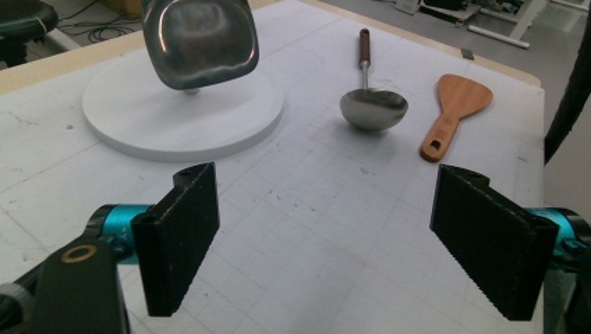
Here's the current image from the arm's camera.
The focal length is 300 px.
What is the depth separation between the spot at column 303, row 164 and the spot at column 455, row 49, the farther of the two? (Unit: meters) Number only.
0.304
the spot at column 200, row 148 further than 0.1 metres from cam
Yes.
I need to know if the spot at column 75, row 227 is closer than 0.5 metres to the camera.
Yes.
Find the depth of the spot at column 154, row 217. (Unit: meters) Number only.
0.065
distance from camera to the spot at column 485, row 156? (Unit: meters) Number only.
0.341
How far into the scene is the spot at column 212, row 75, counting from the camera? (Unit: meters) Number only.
0.273
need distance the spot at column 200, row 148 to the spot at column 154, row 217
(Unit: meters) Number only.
0.215
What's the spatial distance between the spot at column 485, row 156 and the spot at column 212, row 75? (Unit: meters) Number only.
0.306
